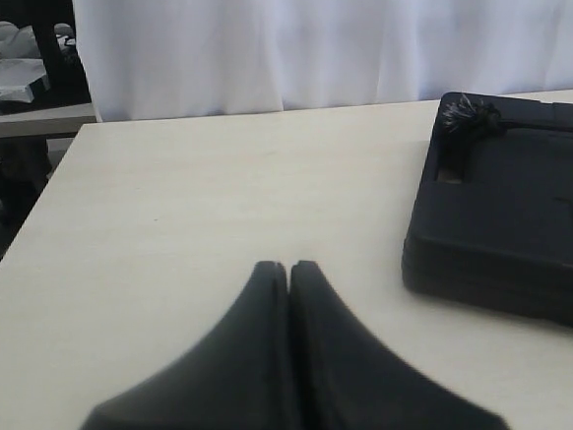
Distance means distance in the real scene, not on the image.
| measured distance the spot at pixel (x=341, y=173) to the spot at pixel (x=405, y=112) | 18.5 cm. |
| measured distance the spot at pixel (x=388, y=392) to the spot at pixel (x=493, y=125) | 43.5 cm. |
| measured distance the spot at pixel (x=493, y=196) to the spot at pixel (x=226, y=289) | 22.1 cm. |
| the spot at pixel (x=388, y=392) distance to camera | 6.4 cm. |
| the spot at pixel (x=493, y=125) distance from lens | 44.6 cm. |
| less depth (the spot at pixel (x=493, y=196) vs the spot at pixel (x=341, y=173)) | The spot at pixel (x=493, y=196). |
